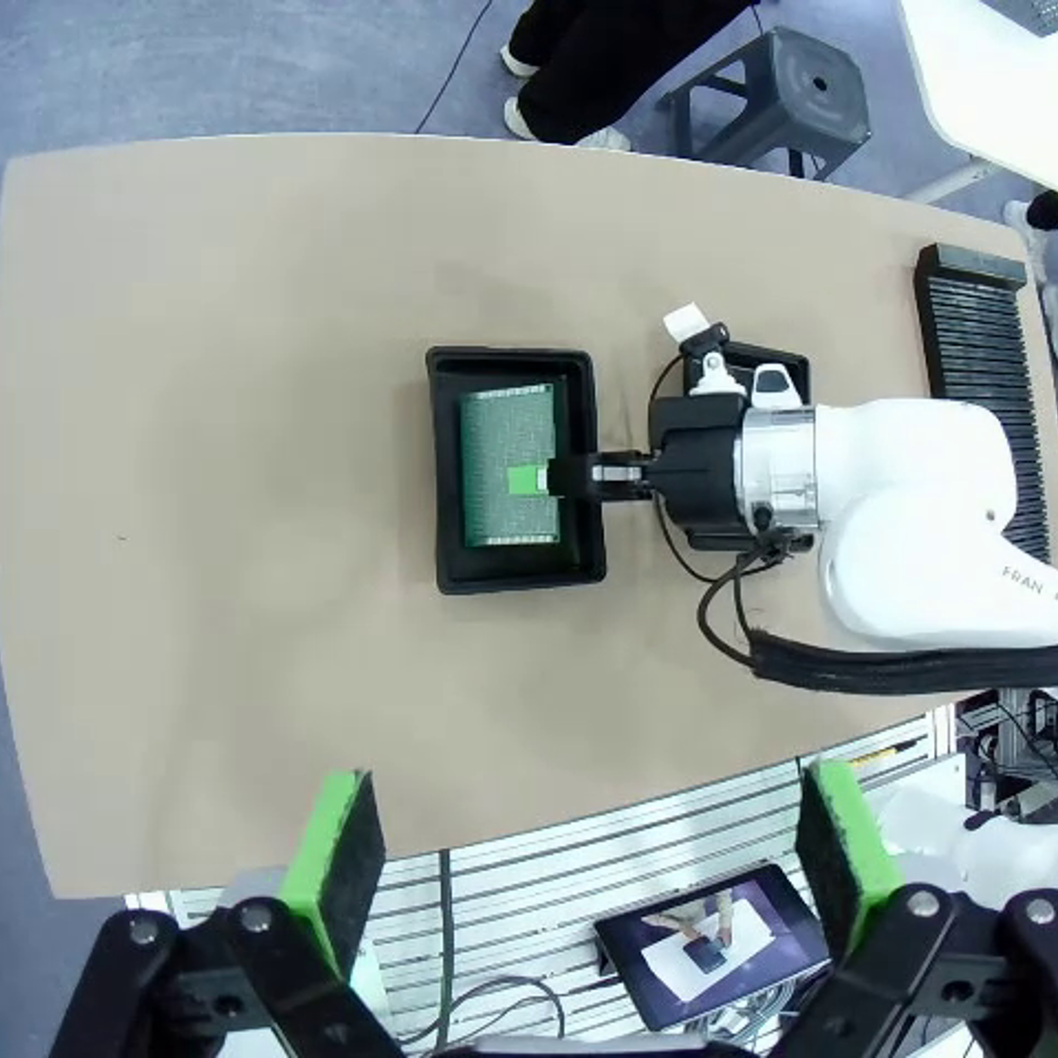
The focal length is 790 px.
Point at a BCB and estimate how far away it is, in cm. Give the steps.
Position in the image: (497, 461)
Edge pixels: (507, 389), (511, 543)
Size in the image = sqrt((511 - 507)^2 + (543 - 389)^2) = 154 px
Physical size ≈ 12.4 cm
Depth = focal length * physical size / size in the image = 790 * 12.4 / 154 = 63.6 cm
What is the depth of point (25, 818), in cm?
113.7
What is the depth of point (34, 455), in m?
0.49
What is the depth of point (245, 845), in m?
0.55
